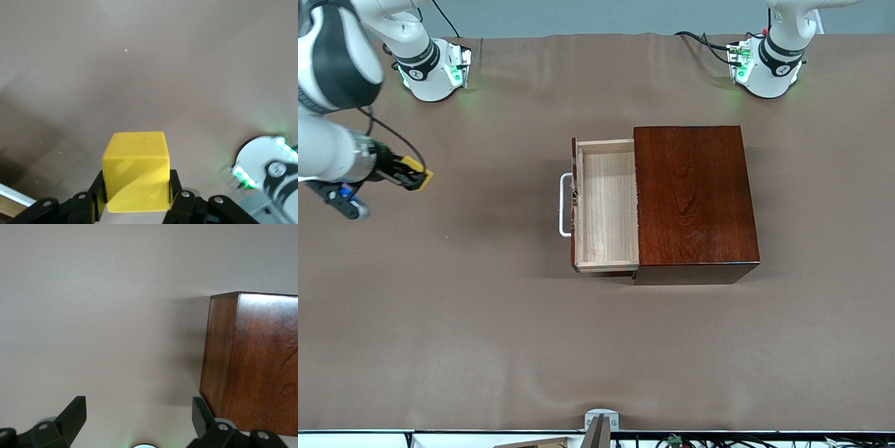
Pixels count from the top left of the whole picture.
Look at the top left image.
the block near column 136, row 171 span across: 0.049 metres
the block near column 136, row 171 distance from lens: 0.132 metres
